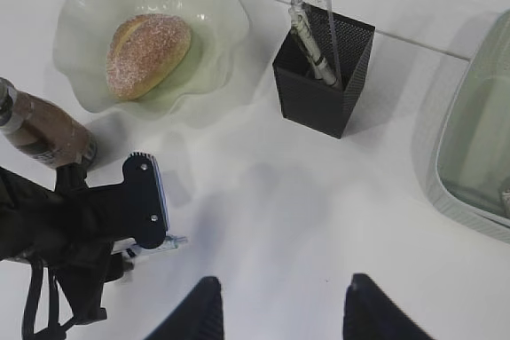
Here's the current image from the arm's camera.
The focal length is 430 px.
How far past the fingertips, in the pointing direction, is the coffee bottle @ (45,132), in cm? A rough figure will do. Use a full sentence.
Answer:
The fingertips would come level with the coffee bottle @ (45,132) after a forward move of 32 centimeters.
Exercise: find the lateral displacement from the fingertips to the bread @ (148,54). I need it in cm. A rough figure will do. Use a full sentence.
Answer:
The left/right displacement of the bread @ (148,54) relative to the tool tip is 14 centimeters left.
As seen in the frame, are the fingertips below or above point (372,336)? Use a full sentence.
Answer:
In the frame, the fingertips are above point (372,336).
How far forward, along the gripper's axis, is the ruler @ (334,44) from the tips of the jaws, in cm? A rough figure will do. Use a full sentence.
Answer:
Along the gripper's pointing direction, the ruler @ (334,44) lies ahead of the fingertips by 35 centimeters.
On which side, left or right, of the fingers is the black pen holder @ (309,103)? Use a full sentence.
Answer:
Relative to the gripper, the black pen holder @ (309,103) is on the right.
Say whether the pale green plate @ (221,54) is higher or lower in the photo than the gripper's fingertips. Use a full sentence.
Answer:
In the photo, the pale green plate @ (221,54) appears higher than the gripper's fingertips.
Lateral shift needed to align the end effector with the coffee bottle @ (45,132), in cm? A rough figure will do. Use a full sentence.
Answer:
Lining my fingers up with the coffee bottle @ (45,132) takes a sideways move of 22 centimeters left.
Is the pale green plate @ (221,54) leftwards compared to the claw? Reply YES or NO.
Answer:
YES
